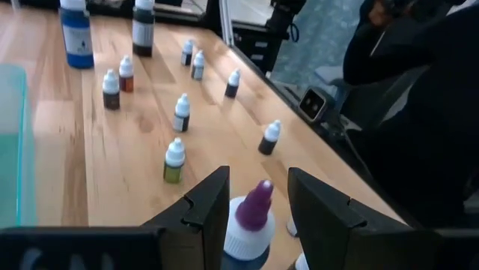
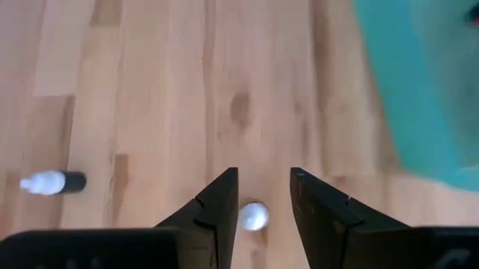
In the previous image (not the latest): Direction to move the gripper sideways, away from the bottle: right.
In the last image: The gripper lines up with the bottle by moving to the left.
